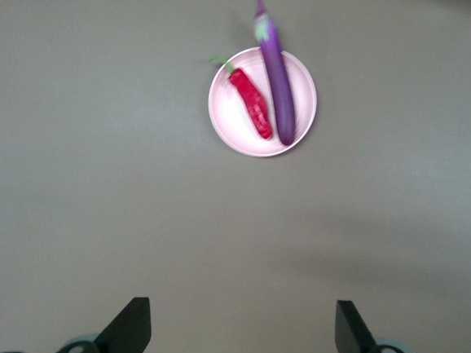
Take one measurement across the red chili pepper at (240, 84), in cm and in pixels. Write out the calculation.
Physical size: about 17.5 cm
Endpoints: (222, 56), (271, 131)
Apparent size = sqrt((271 - 222)^2 + (131 - 56)^2) = 90 px
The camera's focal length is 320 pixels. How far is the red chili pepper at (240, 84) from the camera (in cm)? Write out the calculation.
Distance from the camera = focal length * physical size / apparent size = 320 * 17.5 / 90 = 62.2 cm
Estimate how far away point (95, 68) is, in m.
0.614
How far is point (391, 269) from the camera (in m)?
0.638
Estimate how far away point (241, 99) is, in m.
0.583
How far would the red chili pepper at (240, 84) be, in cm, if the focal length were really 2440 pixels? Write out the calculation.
Distance from the camera = focal length * physical size / apparent size = 2440 * 17.5 / 90 = 474.4 cm
